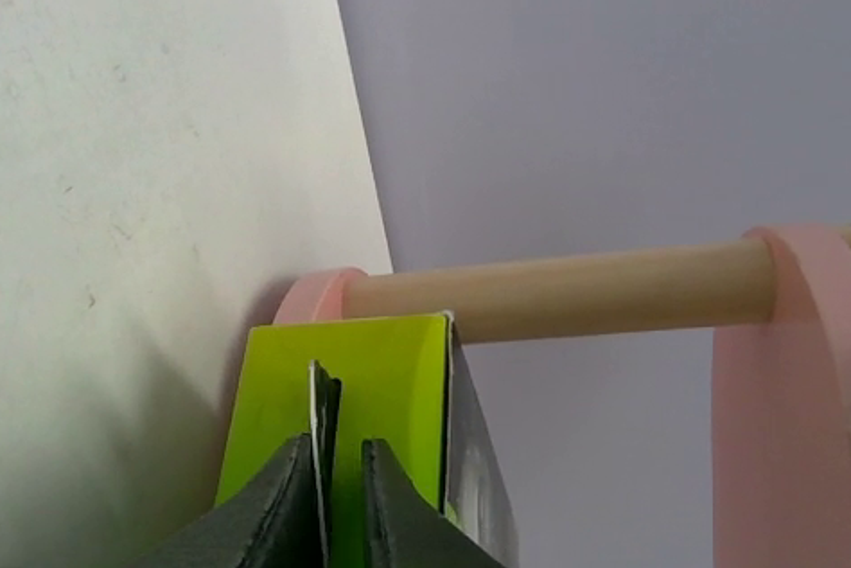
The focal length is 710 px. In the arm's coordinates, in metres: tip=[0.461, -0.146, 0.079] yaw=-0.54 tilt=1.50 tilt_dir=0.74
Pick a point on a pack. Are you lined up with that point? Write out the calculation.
Pack: pixel (377, 423)
Where the gripper would land if it went straight down: (80, 463)
Offset right in the picture ≈ 0.019 m
Offset up in the picture ≈ 0.011 m
Picture right, in the arm's axes = (cos(yaw), sin(yaw)) = (cos(-0.54), sin(-0.54)) = (0.858, -0.514)
Picture up, in the arm's axes = (-sin(yaw), cos(yaw)) = (0.514, 0.858)
Move = offset right × picture right + offset up × picture up = 0.019 × (0.858, -0.514) + 0.011 × (0.514, 0.858) = (0.022, 0.000) m
Target = tip + move = (0.461, -0.146) + (0.022, 0.000) = (0.483, -0.146) m
Length of the move = √(0.022² + 0.000²) = 0.022 m
Lined up (within 0.02 m)? 0.022 ≥ 0.02, so no
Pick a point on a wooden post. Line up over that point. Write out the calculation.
Wooden post: pixel (568, 288)
Where the gripper would land if it went straight down: (80, 463)
Offset right in the picture ≈ 0.092 m
Offset up in the picture ≈ 0.081 m
Picture right, in the arm's axes = (cos(yaw), sin(yaw)) = (cos(-0.54), sin(-0.54)) = (0.858, -0.514)
Picture up, in the arm's axes = (-sin(yaw), cos(yaw)) = (0.514, 0.858)
Move = offset right × picture right + offset up × picture up = 0.092 × (0.858, -0.514) + 0.081 × (0.514, 0.858) = (0.121, 0.022) m
Target = tip + move = (0.461, -0.146) + (0.121, 0.022) = (0.582, -0.124) m
Length of the move = √(0.121² + 0.022²) = 0.123 m
Already lined up (within 0.02 m)? 0.123 ≥ 0.02, so no
